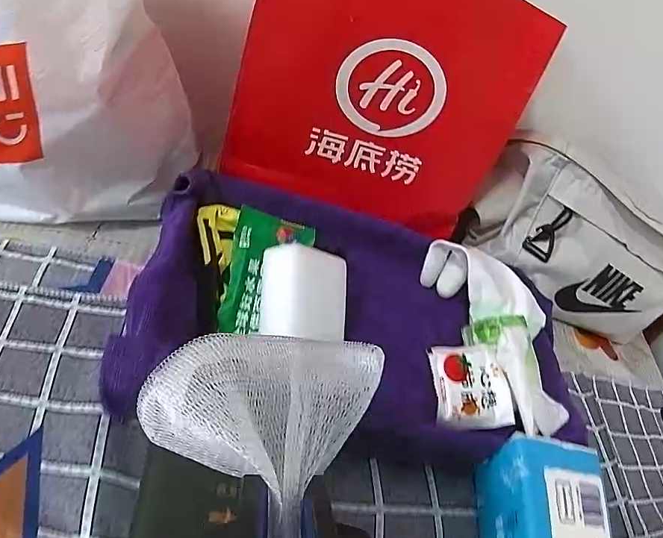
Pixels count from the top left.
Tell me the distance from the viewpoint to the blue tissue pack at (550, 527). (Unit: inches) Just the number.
8.6
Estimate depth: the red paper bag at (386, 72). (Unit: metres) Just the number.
0.331
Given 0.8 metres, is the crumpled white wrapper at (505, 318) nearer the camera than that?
Yes
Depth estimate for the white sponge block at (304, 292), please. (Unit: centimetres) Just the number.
27.3
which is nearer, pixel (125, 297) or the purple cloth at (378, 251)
pixel (125, 297)
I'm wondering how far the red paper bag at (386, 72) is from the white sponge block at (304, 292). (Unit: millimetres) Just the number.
187
